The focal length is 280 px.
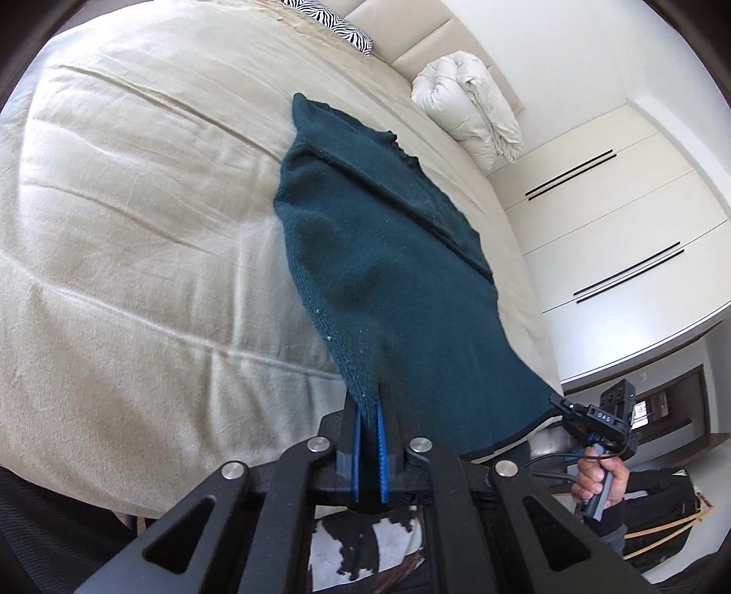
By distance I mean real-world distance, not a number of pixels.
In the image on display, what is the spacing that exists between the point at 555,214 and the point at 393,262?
7.414ft

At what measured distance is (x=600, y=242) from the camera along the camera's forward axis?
4.812 ft

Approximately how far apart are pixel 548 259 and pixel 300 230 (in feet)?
7.16

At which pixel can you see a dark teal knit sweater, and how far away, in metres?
(389, 273), 0.289 metres

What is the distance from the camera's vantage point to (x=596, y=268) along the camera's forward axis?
4.837ft

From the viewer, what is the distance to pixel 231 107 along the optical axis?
214mm

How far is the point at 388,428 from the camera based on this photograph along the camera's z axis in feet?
0.28

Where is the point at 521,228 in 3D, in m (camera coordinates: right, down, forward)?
(1.325, -0.713, 2.017)

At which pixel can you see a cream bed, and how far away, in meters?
(136, 228), 0.124 meters

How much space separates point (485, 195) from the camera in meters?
1.12

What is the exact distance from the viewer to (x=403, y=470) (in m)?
0.07

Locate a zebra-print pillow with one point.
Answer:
[346, 32]

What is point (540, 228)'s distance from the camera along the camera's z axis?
188.6 cm

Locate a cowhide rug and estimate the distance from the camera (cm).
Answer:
[365,548], 20.1 cm

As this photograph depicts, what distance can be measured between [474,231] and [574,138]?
2485mm

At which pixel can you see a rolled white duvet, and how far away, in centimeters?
(470, 109), 106.5 centimeters

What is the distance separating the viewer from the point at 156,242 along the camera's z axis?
0.436ft

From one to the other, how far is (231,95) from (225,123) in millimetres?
65

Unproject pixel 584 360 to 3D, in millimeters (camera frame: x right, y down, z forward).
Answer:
(1474, 314, 1432)

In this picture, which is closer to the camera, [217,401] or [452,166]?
[217,401]

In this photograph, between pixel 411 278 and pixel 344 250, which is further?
pixel 411 278

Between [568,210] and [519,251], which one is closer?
[519,251]
